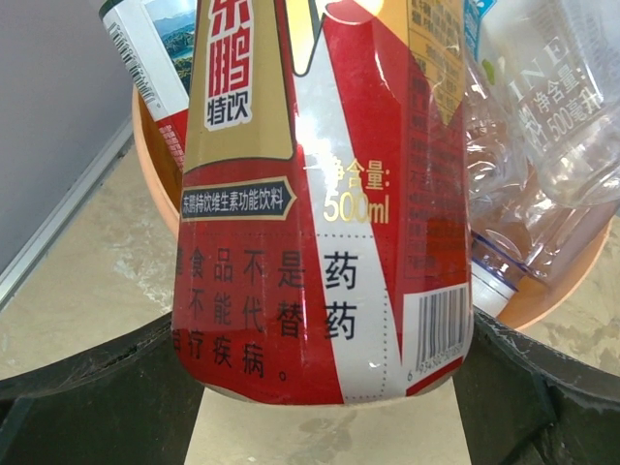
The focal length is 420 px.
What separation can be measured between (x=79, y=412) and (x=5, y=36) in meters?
0.326

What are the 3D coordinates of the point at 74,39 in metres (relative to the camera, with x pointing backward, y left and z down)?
(-0.362, 0.193, -0.159)

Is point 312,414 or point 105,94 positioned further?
point 105,94

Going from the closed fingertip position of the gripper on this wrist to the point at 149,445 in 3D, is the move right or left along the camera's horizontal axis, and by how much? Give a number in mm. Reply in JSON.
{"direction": "left", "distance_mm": 45}

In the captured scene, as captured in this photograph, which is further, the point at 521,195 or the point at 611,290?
the point at 611,290

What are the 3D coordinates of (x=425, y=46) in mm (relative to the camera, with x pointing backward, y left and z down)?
(-88, -25, -40)

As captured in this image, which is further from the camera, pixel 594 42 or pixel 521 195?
pixel 521 195

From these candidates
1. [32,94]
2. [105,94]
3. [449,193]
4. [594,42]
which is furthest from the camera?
[105,94]

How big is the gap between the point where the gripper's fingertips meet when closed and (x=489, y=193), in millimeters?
77

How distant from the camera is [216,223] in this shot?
90mm

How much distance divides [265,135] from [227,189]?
0.046 feet

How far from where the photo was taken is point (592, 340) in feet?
1.417

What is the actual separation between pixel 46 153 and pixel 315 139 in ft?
1.276

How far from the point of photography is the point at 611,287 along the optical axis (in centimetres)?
45.8

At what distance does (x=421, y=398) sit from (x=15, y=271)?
14.87 inches

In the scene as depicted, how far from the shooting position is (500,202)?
0.162m

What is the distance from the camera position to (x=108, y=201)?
1.329 ft

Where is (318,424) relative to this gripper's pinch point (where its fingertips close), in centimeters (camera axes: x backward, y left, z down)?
(-21.7, 0.0, 14.4)

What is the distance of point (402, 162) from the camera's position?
0.084 meters

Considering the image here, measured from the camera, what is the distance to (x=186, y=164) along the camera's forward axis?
0.100 metres

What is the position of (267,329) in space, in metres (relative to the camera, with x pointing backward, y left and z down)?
(-0.083, 0.008, 0.019)

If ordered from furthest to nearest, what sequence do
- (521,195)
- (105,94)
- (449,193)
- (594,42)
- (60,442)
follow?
(105,94) → (521,195) → (594,42) → (449,193) → (60,442)

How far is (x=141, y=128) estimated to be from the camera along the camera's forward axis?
0.167 m

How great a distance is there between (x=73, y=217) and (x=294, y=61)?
0.395m

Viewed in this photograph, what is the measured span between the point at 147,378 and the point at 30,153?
0.354m

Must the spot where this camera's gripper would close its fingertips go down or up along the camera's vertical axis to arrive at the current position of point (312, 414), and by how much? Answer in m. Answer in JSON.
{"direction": "down", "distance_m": 0.135}

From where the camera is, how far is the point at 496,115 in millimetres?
144
